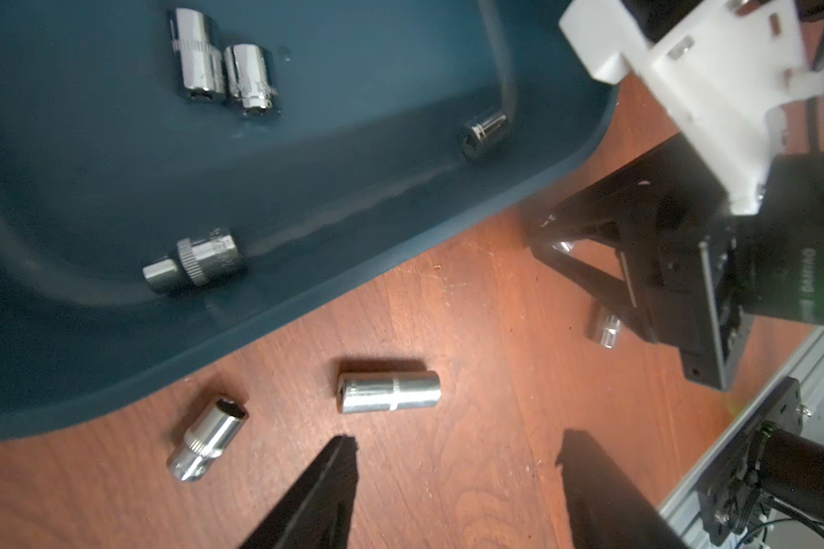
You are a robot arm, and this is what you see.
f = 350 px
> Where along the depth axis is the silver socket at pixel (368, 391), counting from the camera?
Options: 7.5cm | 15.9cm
15.9cm
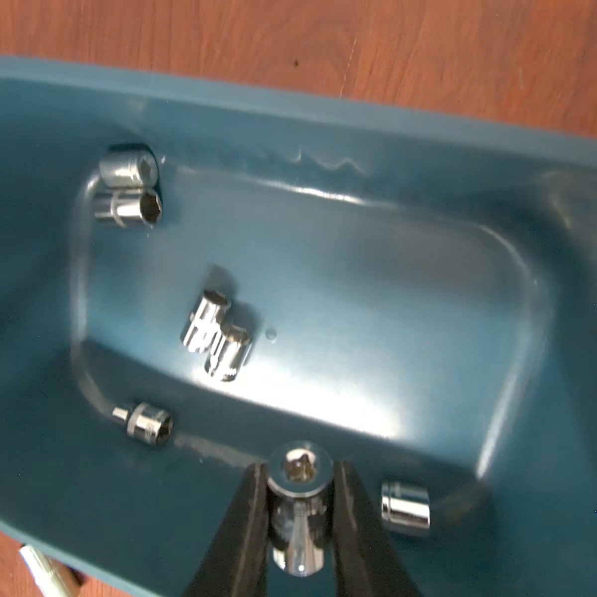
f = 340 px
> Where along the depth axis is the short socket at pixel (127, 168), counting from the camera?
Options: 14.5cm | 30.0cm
14.5cm
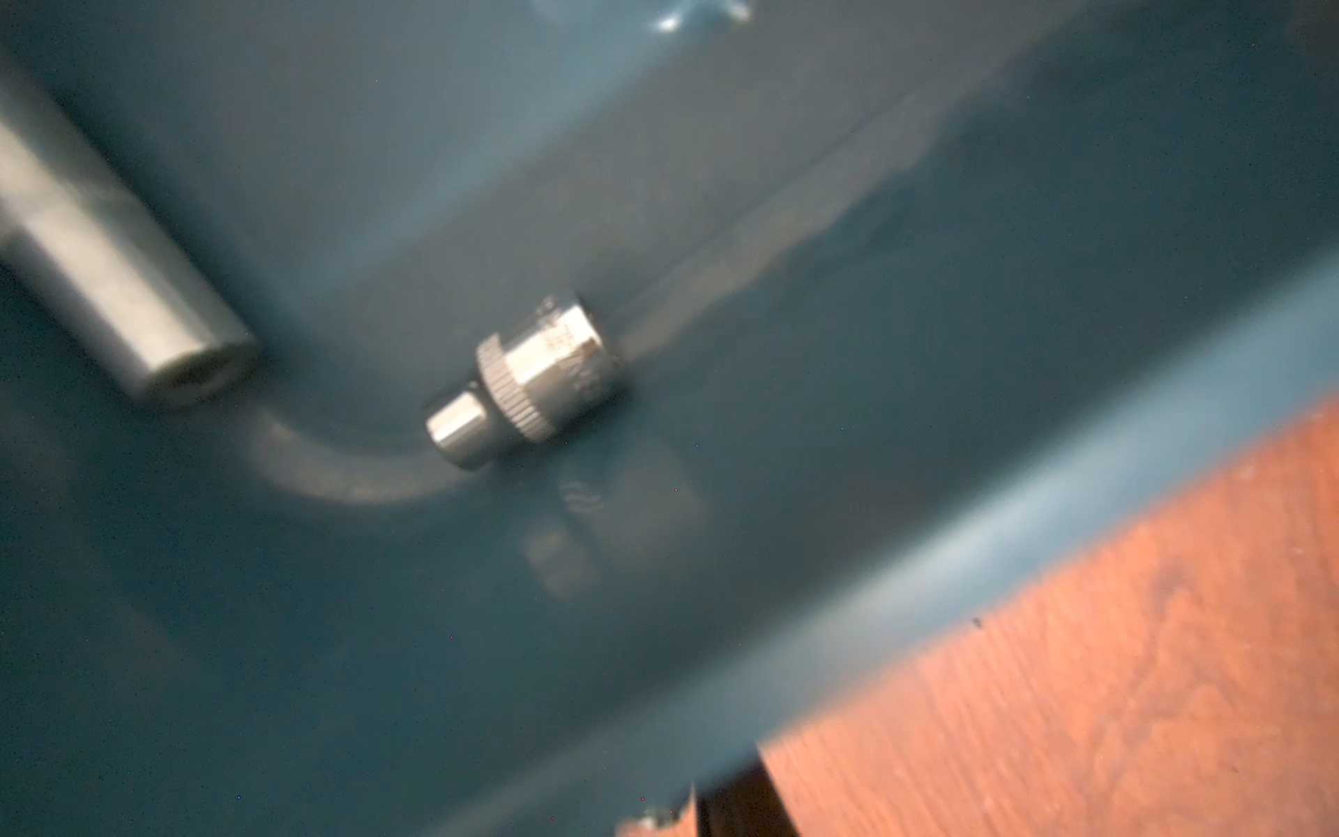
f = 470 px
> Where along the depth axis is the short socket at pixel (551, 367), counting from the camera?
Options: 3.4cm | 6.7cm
6.7cm
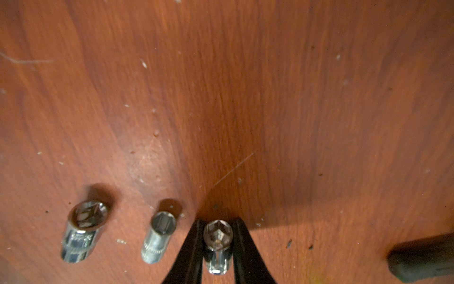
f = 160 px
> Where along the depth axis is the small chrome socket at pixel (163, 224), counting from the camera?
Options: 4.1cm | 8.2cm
8.2cm
